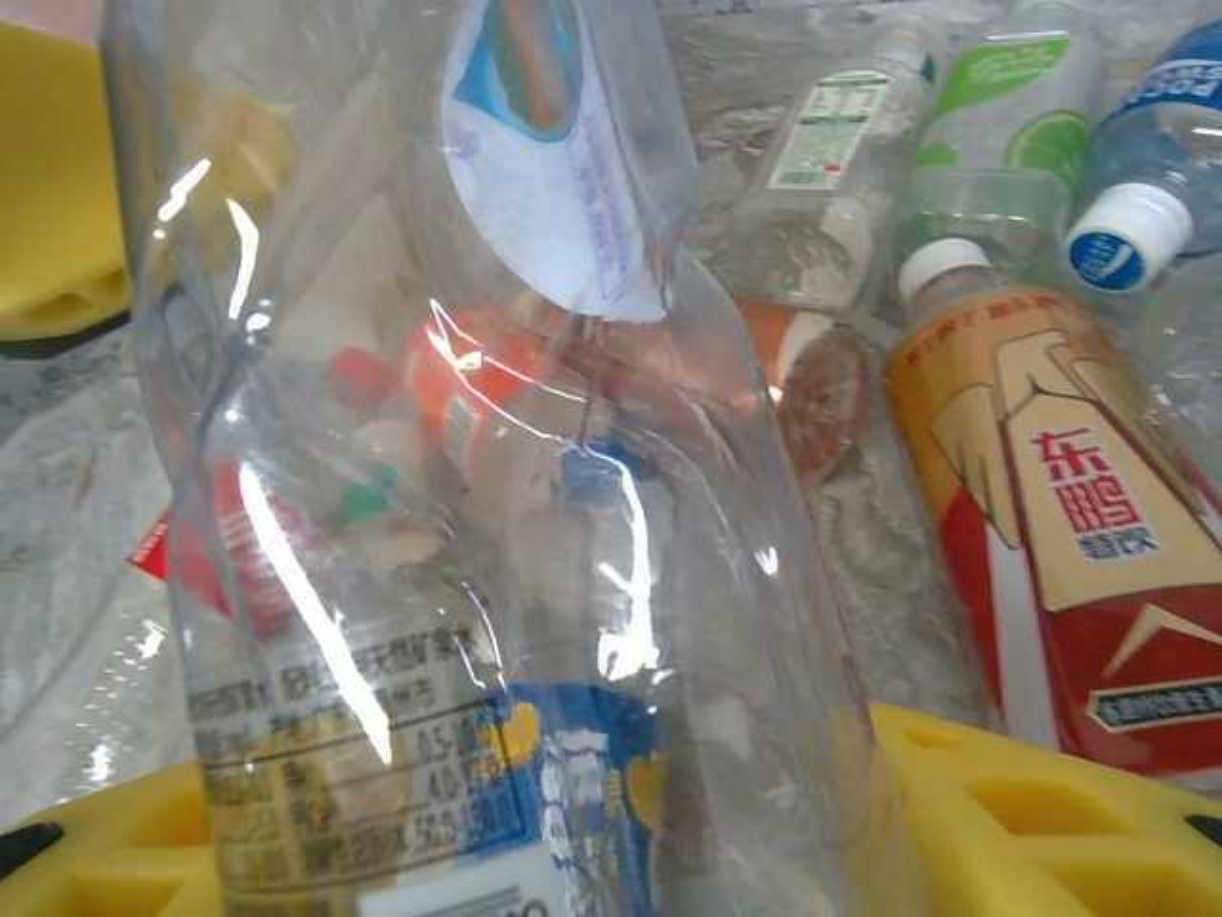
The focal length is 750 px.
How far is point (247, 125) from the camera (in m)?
0.094
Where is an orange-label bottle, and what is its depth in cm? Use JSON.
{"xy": [1079, 526], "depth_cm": 17.2}
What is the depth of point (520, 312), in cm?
8.9
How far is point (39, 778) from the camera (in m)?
0.323
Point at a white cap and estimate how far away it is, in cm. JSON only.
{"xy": [1135, 230], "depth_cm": 23.6}
